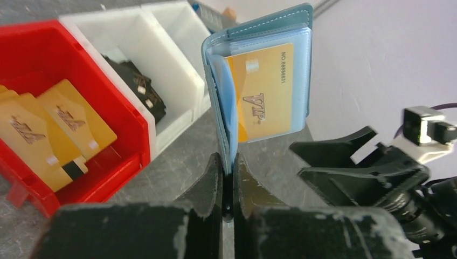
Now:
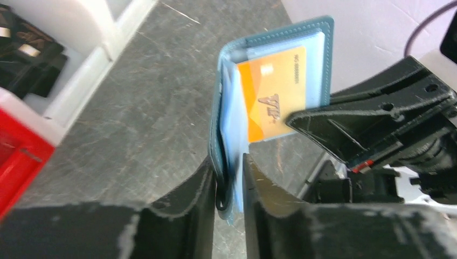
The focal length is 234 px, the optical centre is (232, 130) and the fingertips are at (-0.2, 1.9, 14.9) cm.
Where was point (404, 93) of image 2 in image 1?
[388, 166]
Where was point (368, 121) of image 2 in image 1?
[361, 183]
